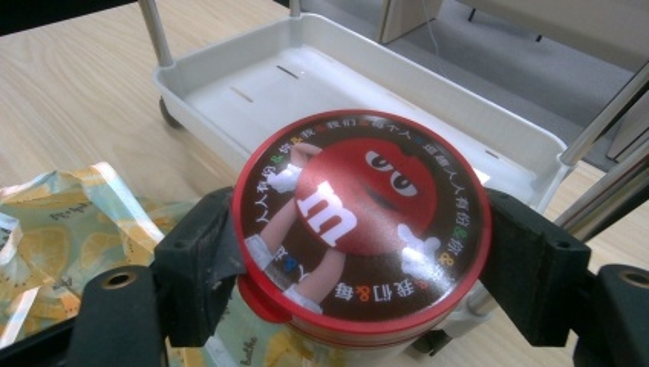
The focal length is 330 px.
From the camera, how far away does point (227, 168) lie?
12.71 inches

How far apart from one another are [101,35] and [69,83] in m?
0.110

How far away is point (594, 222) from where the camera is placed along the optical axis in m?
0.107

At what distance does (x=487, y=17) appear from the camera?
1973 mm

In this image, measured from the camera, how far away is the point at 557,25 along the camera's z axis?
46.77 inches

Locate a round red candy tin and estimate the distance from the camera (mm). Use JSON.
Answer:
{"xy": [363, 222], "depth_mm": 79}

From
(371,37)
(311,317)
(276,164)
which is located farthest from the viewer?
(371,37)

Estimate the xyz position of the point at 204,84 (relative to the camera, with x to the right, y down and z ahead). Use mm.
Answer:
(-119, -98, 330)

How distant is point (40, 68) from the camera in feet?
1.307

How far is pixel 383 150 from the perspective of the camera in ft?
0.300

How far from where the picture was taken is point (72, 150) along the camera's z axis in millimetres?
322

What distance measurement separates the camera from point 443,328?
195mm

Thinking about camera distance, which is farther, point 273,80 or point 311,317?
point 273,80

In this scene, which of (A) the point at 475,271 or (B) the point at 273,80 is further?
(B) the point at 273,80

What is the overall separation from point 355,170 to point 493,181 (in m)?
0.244

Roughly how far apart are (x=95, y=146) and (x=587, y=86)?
200.2cm

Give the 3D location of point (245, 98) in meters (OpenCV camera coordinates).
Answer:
(-0.077, -0.084, 0.329)

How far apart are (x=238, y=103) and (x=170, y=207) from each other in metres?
0.122
